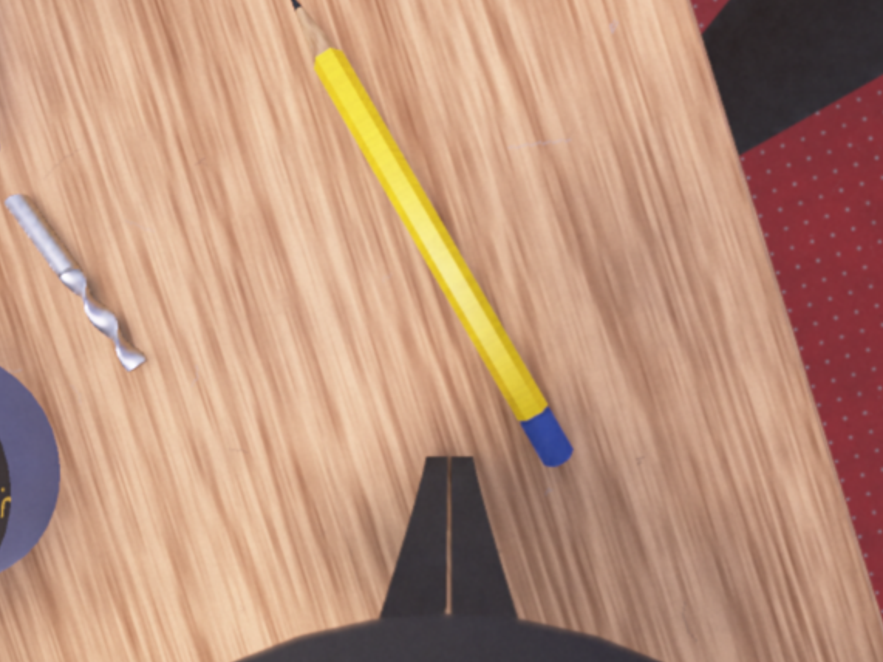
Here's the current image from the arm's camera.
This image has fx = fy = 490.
Distance from the fingertips to the pencil: 2.3 in.
Considering the drill bit and the surface at <146, 324>, the one nearest the gripper tips turns out to be the surface at <146, 324>.
The Euclidean distance from the gripper fingertips to the surface at <787, 27> is 10.3 in.
